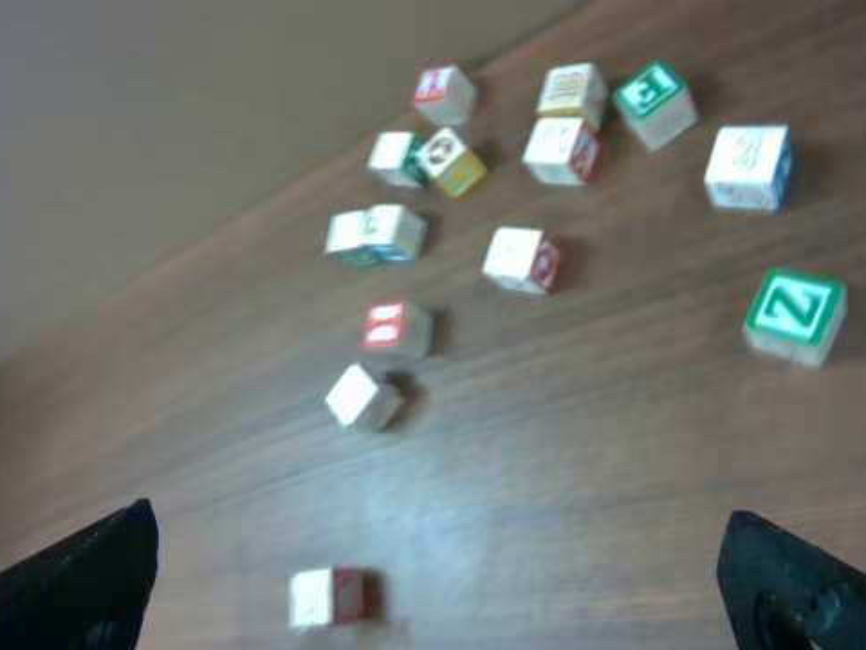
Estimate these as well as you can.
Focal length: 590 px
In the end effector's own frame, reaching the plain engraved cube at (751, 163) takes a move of 149 mm to the right, 25 mm up and 215 mm forward.
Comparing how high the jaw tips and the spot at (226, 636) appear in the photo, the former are higher.
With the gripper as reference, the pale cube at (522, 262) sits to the right.
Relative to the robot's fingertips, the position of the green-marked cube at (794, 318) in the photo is higher.
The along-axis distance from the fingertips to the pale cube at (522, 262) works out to 249 mm.
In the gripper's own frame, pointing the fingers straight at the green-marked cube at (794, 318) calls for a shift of 150 mm to the right and 29 mm down.
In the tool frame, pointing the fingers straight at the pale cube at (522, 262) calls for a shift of 47 mm to the right and 37 mm down.
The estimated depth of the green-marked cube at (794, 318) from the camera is 246 mm.
